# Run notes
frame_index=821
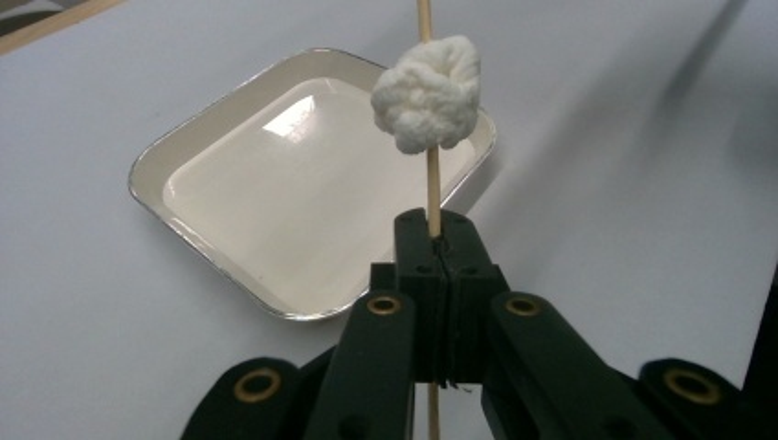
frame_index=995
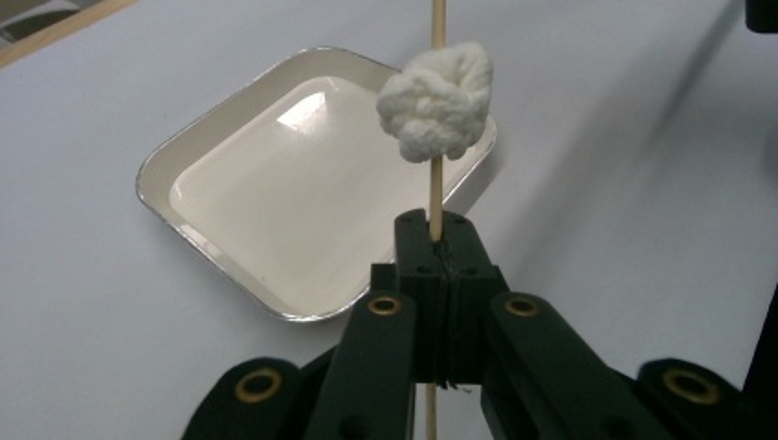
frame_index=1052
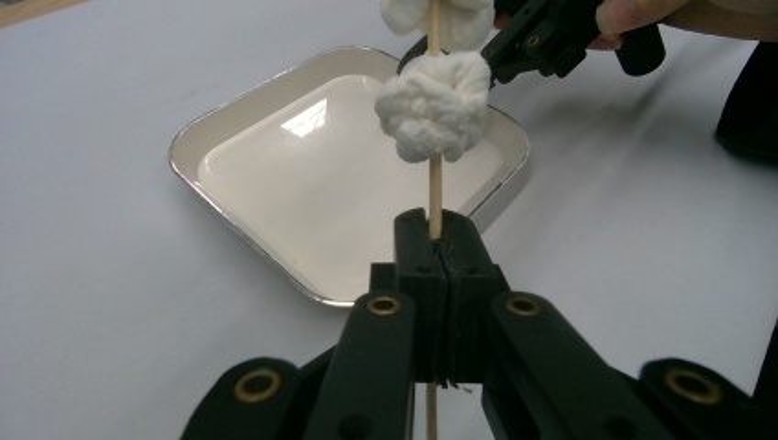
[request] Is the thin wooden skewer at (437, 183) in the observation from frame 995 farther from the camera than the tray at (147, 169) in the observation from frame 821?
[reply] Nope
